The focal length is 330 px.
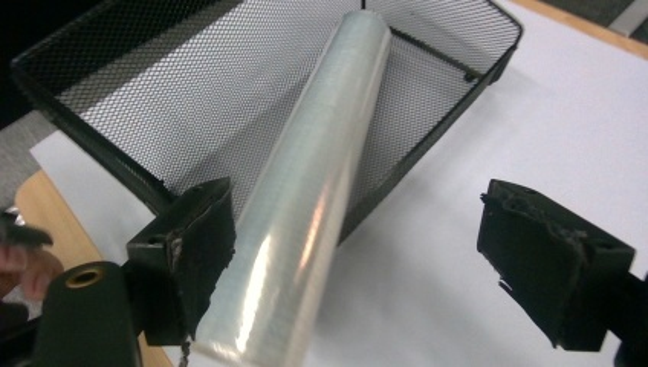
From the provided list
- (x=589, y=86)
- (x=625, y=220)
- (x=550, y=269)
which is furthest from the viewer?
(x=589, y=86)

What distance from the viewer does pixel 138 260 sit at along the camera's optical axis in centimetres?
6.3

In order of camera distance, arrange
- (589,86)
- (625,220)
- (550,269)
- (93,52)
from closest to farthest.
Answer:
1. (550,269)
2. (93,52)
3. (625,220)
4. (589,86)

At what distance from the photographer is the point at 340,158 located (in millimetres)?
225

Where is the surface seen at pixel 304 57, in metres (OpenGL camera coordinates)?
(-0.020, 0.137, -0.361)

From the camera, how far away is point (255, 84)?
1.132 feet

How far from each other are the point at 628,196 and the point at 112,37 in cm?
40.9

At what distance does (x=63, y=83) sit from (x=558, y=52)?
436mm

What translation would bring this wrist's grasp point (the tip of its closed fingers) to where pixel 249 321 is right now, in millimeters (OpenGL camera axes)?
(-45, -62, -51)

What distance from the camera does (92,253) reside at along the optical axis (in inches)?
11.85

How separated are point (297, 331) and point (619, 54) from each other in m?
0.408

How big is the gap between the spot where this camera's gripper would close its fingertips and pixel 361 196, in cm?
18.4

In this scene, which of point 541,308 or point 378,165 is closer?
point 541,308

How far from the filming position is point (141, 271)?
0.208 ft

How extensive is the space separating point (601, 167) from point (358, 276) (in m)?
0.232

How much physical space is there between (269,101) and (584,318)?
0.326m

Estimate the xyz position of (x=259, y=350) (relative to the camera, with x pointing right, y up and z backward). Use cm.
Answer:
(-3.1, -8.1, -15.9)

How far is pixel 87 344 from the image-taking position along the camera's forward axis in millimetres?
47

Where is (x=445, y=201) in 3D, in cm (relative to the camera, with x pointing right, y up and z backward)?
(10.5, -1.6, -28.7)

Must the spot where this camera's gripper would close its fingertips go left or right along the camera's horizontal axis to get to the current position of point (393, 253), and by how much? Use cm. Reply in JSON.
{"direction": "right", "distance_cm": 4.9}

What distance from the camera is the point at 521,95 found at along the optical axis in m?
0.325

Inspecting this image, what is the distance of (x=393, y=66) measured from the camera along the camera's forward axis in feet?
1.163

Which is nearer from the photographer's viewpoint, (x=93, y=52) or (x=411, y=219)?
(x=93, y=52)

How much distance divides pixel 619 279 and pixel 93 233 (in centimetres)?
36.4

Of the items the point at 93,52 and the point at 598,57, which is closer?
the point at 93,52

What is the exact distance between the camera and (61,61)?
19.9 cm

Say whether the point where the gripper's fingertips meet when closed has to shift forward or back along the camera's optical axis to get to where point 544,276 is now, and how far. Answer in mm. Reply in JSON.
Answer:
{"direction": "back", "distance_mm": 43}
